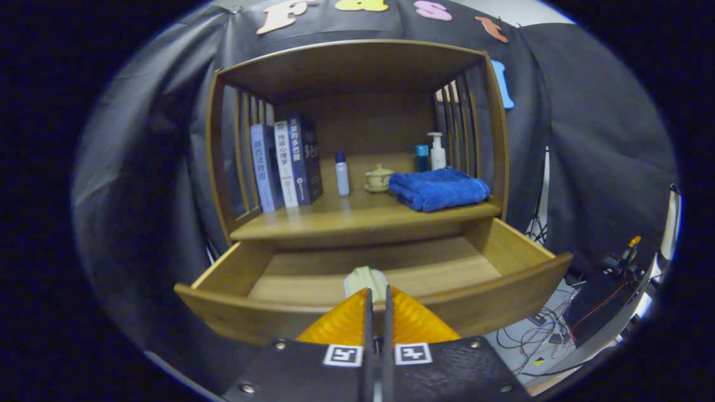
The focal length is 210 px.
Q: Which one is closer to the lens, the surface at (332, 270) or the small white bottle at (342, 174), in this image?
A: Pretty sure it's the surface at (332, 270).
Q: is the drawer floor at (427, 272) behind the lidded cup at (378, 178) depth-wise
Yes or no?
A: no
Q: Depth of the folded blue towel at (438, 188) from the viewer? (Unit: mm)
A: Somewhere near 355 mm.
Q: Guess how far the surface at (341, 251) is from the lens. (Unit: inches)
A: Looks like 18.6 in.
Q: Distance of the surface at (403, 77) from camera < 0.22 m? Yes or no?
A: no
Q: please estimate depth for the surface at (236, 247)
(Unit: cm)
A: The surface at (236, 247) sits about 32.8 cm away.
